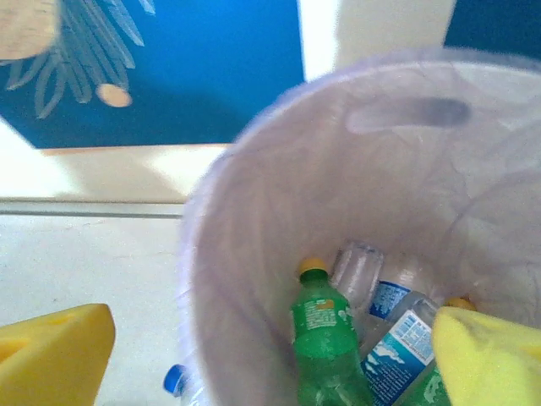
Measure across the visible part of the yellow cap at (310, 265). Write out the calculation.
Physical size ≈ 3.0 cm
Edges: (299, 267), (325, 263)
Apparent size = √((325 - 299)² + (267 - 263)²) = 26 px
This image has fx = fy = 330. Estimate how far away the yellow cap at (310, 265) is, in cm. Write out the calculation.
Depth = focal length × physical size / apparent size = 330 × 3.0 / 26 = 38.1 cm
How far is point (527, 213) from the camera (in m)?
0.255
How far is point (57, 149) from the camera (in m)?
0.491
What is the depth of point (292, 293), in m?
0.363
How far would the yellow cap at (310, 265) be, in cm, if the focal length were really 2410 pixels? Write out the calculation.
Depth = focal length × physical size / apparent size = 2410 × 3.0 / 26 = 278.1 cm
